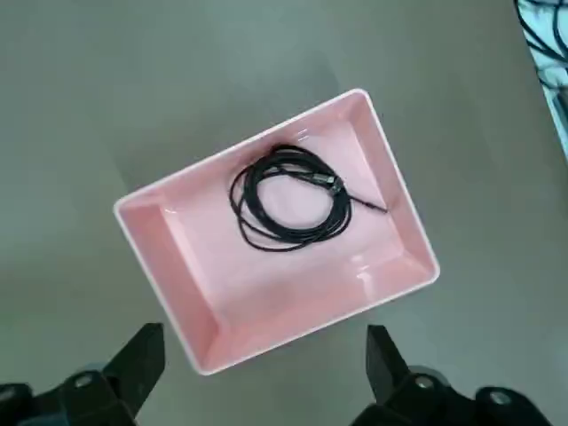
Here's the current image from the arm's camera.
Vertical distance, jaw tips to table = 34.9 cm
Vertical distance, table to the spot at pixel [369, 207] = 0.0 cm
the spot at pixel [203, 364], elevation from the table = 9.1 cm
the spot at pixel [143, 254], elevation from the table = 9.1 cm
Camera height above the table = 49.6 cm
